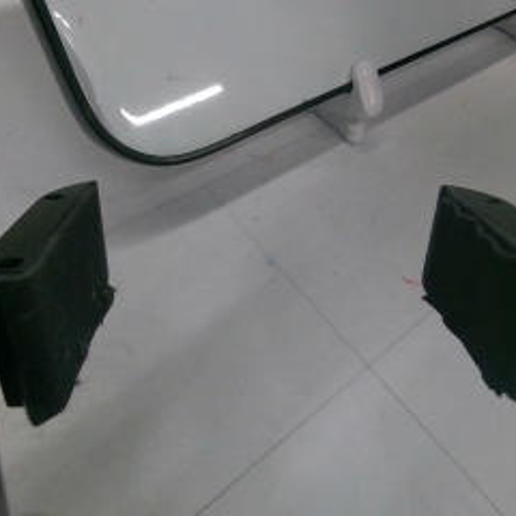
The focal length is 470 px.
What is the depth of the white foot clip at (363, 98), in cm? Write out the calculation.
Physical size ~ 2.8 cm
Endpoints: (335, 128), (379, 81)
Size in the image = sqrt((379 - 335)**2 + (128 - 81)**2) = 64 px
Distance = focal length * physical size / size in the image = 470 * 2.8 / 64 = 20.6 cm
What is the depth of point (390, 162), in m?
0.211
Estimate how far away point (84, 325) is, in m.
0.090
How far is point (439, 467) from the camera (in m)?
0.142
